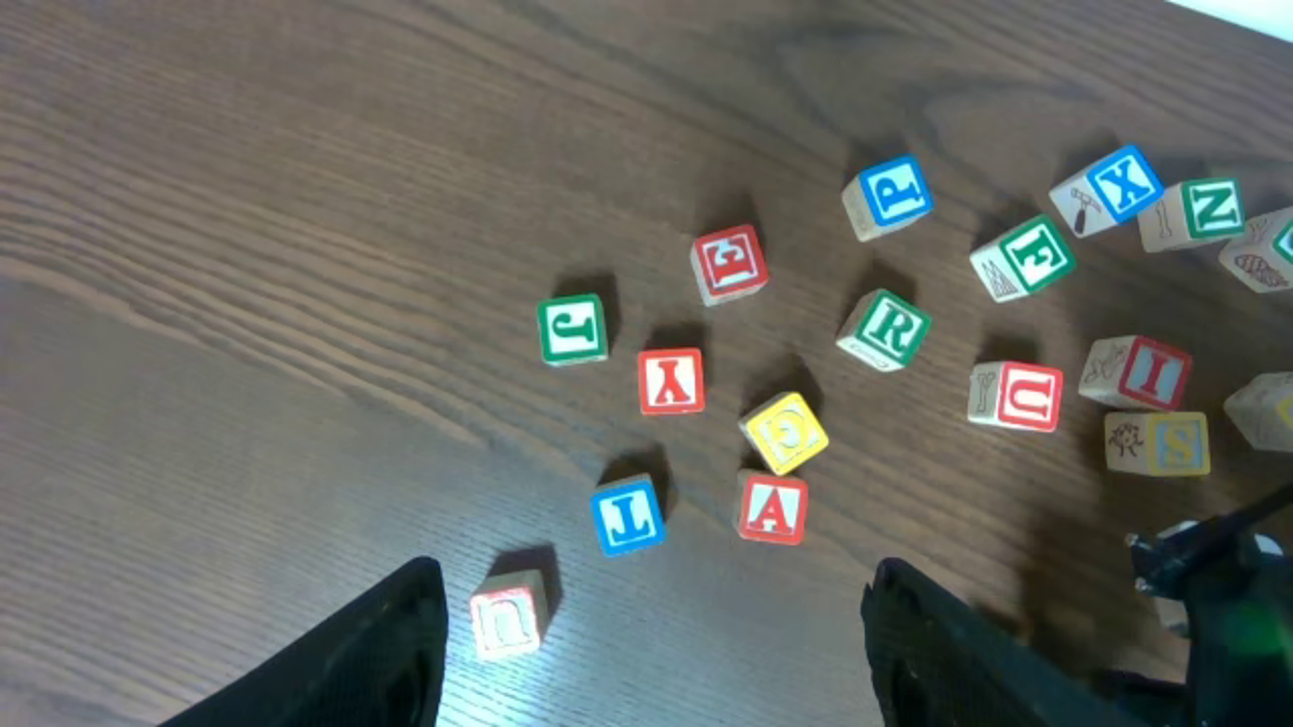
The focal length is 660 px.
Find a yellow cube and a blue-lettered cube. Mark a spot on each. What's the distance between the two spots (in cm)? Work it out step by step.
Yellow cube: at (782, 431), depth ≈ 31.2 cm
Blue-lettered cube: at (627, 505), depth ≈ 30.9 cm
Gap in the image plane ≈ 8.1 cm
Depth gap = 31.2 - 30.9 = 0.3 cm
Straight-line distance = sqrt(gap in the image plane^2 + depth gap^2) = sqrt(8.1^2 + 0.3^2) = 8.1 cm
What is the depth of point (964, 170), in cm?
34.9
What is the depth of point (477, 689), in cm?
33.4
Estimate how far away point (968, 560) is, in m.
0.339
